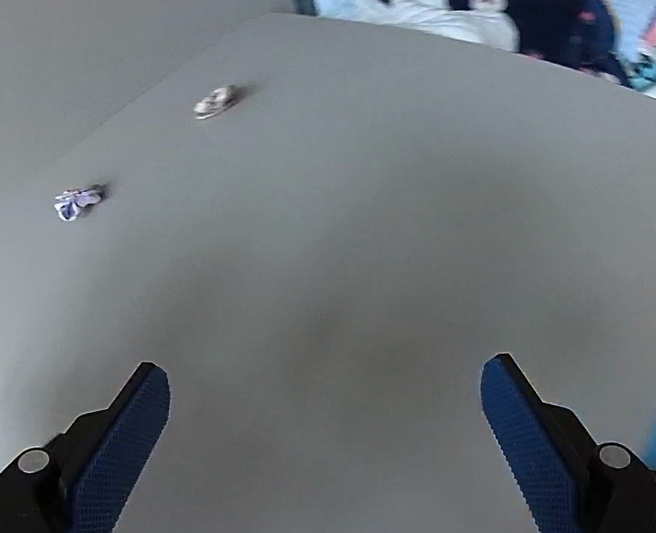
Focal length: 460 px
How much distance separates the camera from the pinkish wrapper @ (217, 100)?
0.340 m
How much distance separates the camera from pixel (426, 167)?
0.253 m
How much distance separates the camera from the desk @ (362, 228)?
0.237 m
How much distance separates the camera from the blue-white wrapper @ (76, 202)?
0.302 m
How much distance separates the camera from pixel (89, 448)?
0.076 m
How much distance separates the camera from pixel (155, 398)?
0.104 m
